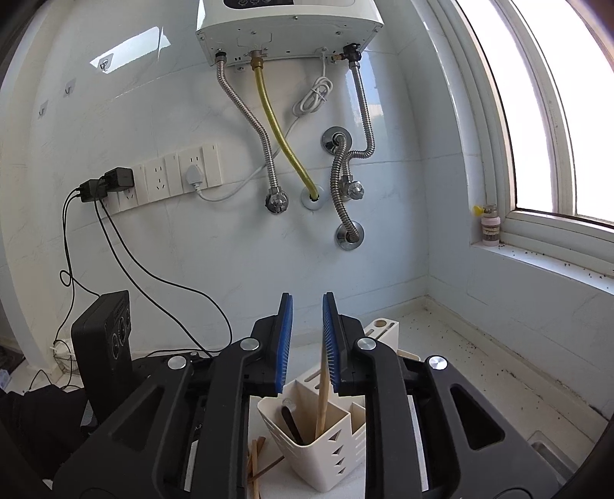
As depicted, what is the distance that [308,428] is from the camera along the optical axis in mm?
225

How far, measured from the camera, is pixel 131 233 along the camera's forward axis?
1.406 ft

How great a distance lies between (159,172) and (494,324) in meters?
0.760

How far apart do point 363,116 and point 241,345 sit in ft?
1.498

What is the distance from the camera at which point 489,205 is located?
0.369m

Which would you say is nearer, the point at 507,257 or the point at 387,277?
the point at 507,257

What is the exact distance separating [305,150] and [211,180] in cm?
20.0

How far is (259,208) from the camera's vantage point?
18.51 inches

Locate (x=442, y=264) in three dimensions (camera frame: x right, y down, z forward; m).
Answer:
(0.338, 0.054, 0.512)

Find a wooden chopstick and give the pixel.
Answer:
(321, 403)

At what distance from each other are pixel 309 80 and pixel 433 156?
12.92 inches

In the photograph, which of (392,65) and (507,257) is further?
(392,65)

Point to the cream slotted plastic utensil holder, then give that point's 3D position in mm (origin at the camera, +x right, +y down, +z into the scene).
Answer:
[326, 441], at (18, 174, 150)

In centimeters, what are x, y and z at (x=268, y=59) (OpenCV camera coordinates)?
(-8.1, -39.6, 39.3)

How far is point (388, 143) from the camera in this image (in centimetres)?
48.8

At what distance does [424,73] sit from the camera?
0.385m

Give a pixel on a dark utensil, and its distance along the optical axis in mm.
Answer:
(292,422), 208 mm

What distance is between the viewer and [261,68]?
366 mm

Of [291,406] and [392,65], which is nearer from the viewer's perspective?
[291,406]

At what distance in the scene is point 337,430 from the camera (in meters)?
0.158
